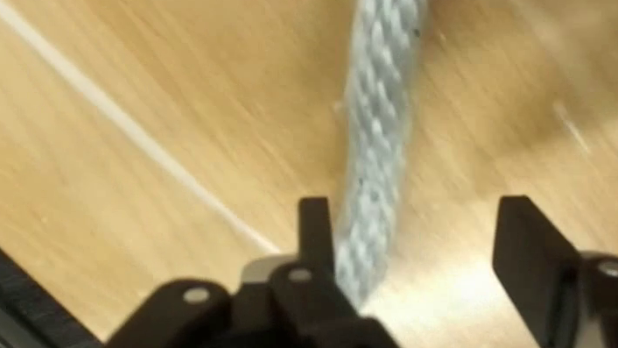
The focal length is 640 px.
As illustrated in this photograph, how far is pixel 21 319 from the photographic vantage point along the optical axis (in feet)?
0.928

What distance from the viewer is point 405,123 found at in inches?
7.43

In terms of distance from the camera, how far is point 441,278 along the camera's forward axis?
206mm

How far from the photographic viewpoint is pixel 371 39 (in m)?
0.178

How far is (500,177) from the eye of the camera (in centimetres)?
19.4

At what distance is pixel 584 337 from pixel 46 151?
17.4 cm

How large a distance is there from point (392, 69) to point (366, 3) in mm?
19

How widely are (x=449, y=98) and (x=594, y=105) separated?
41 millimetres

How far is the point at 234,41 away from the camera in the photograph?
19.7 centimetres

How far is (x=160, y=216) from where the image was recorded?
8.50 inches

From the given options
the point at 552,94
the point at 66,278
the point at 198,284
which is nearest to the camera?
the point at 198,284

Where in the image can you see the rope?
(383, 61)

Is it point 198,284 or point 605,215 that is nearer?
point 198,284

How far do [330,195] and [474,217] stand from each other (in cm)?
4.6

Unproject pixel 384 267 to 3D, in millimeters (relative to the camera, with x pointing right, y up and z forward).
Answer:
(24, -30, 205)

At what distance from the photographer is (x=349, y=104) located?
192mm

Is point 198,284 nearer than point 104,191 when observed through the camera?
Yes

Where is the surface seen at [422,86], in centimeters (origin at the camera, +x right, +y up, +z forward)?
(3.3, 2.5, 18.7)
